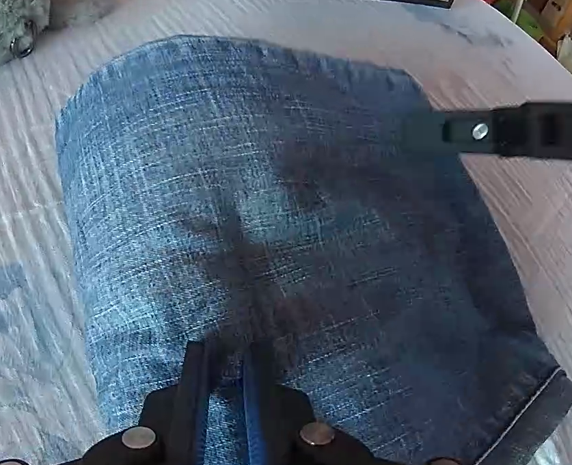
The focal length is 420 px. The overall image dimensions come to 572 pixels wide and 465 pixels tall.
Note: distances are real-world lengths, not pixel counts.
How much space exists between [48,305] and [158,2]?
27.0 cm

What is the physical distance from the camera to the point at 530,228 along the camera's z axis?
0.934ft

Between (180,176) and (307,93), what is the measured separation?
0.075 metres

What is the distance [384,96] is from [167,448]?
0.621 feet

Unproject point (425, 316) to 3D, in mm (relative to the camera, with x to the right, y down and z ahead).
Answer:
(54, 31, 154)

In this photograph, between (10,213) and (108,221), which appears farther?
(10,213)

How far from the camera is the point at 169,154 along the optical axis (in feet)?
0.453

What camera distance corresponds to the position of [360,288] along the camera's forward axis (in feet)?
0.476

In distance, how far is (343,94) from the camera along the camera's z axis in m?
0.197

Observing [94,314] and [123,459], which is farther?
[94,314]

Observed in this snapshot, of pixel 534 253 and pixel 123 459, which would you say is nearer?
pixel 123 459

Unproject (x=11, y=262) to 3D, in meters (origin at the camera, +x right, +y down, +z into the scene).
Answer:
(-0.131, 0.014, 0.173)

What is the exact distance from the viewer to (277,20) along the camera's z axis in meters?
0.331

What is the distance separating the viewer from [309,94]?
0.589ft

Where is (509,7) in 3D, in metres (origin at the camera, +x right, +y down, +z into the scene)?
(0.783, -0.751, 1.142)

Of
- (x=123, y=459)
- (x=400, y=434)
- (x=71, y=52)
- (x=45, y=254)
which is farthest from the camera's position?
(x=71, y=52)

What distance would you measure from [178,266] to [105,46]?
0.743ft

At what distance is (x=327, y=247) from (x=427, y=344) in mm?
53

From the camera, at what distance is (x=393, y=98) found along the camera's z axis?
207mm

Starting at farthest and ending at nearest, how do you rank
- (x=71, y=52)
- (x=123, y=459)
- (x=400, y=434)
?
(x=71, y=52), (x=400, y=434), (x=123, y=459)

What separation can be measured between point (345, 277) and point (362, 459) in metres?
0.079

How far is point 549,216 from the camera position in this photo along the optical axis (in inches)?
11.77

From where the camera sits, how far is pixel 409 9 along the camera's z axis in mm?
411
